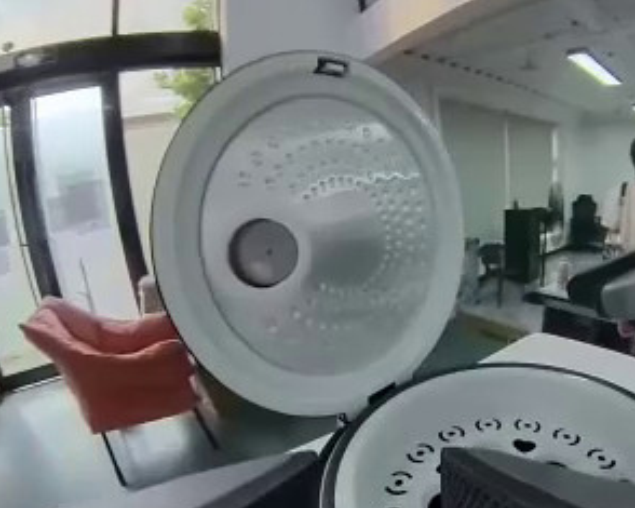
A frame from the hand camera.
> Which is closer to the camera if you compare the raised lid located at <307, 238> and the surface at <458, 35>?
The raised lid located at <307, 238>
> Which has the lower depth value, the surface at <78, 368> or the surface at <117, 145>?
The surface at <78, 368>
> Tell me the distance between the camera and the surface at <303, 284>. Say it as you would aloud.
Twenty-five centimetres
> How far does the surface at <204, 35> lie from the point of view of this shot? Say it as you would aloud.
Two hundred sixty-three centimetres
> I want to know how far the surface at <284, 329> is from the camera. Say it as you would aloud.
Twenty-four centimetres
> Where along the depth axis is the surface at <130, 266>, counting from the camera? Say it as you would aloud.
Two hundred fifty-eight centimetres
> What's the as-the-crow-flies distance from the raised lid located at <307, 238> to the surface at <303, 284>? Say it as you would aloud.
Three centimetres
